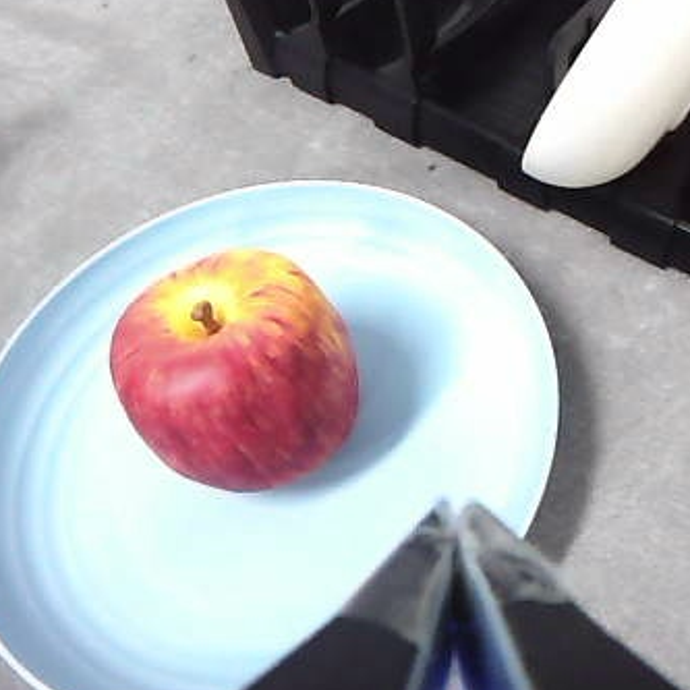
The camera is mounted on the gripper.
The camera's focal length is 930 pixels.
<question>Find the apple and give the pixel. Answer not visible if you can't see it.</question>
<answer>(235, 369)</answer>
<question>Locate the blue plate with one point. Answer not visible if you can't see it.</question>
<answer>(444, 394)</answer>
